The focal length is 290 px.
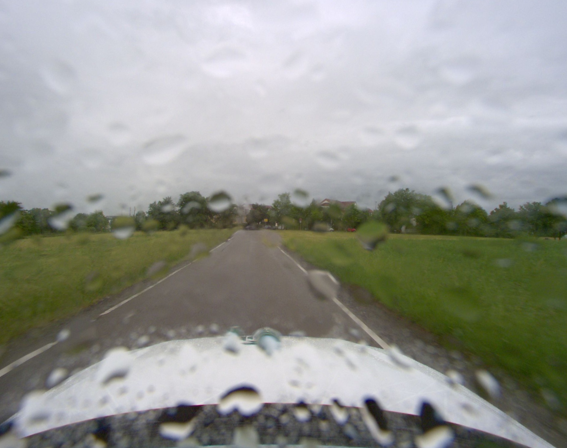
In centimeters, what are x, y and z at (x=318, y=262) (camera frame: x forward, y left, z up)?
(1178, -129, -149)

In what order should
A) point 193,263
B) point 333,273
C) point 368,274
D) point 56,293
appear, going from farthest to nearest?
point 193,263 → point 333,273 → point 368,274 → point 56,293

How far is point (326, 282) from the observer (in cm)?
839

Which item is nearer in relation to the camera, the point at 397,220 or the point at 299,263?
the point at 299,263

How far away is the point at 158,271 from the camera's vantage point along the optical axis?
9.84 meters

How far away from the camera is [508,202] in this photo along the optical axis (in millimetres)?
80160

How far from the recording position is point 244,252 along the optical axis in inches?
661

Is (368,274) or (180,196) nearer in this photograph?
(368,274)

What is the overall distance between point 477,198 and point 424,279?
9340cm

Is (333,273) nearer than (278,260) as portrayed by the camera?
Yes

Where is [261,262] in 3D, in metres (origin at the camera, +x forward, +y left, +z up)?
(12.00, 0.97, -1.56)

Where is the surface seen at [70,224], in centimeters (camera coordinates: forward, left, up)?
(6989, 5521, -16)

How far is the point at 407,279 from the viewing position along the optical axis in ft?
23.3

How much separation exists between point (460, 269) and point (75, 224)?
86.1m

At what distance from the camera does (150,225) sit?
70.9 metres

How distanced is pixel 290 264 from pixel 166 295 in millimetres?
6318

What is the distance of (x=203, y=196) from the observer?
77.5 m

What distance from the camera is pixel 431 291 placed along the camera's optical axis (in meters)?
5.68

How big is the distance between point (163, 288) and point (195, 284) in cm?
81

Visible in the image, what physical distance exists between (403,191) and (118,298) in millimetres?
74244

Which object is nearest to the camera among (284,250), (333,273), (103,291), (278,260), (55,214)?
(103,291)

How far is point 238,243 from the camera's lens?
78.8 ft

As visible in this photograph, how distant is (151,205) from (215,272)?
229 ft
